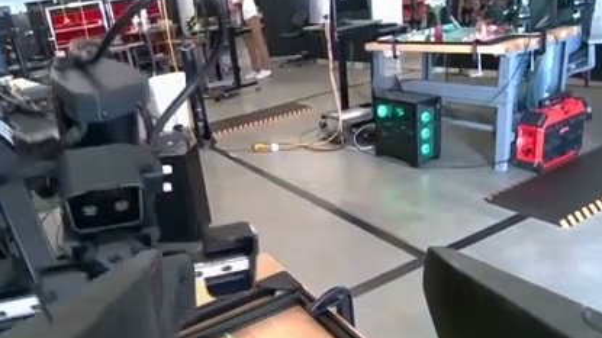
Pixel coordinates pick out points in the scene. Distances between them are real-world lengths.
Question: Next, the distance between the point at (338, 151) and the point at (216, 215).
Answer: Approximately 4.5 ft.

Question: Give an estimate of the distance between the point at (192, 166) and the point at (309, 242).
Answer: roughly 2.7 ft

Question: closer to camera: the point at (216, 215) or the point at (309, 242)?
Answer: That would be the point at (309, 242).

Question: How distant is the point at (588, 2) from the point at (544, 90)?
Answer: The distance is about 2.5 ft.

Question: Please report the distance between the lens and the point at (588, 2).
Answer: Depth: 11.4 ft.

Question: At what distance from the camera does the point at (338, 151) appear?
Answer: 13.4 ft from the camera.

